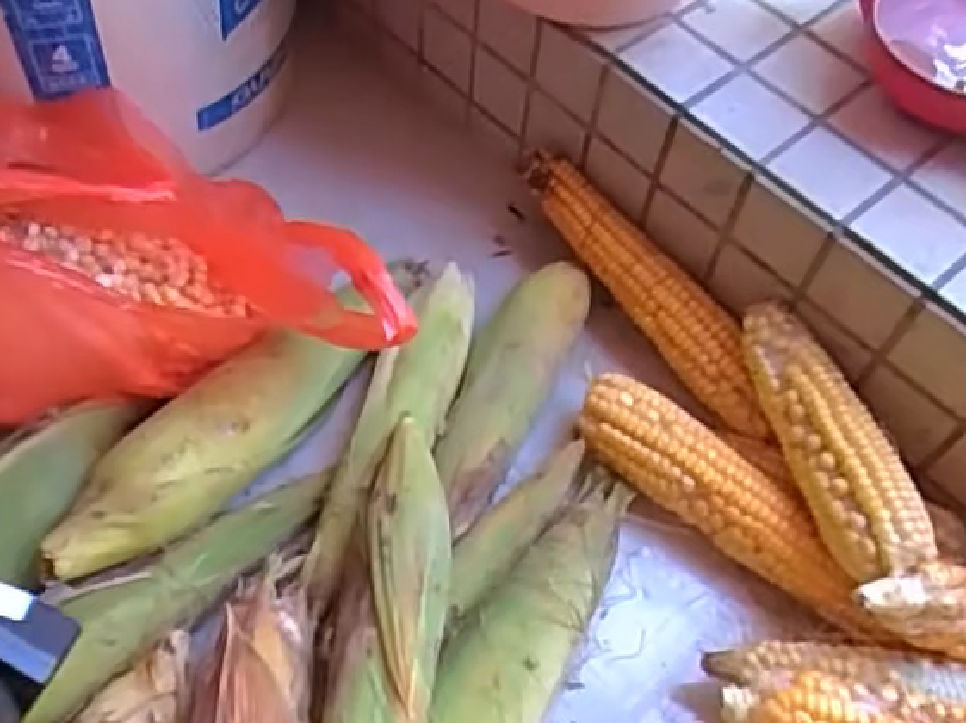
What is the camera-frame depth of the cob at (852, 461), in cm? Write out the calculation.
Opposite edges: (765, 302), (897, 574)
Real span across the line of sight ~ 14.7 cm
Span in pixels = sqrt((897 - 765)**2 + (574 - 302)**2) = 302 px
Focal length ~ 1000 px
Distance from the camera = focal length * real span / span in pixels = 1000 * 14.7 / 302 = 48.7 cm
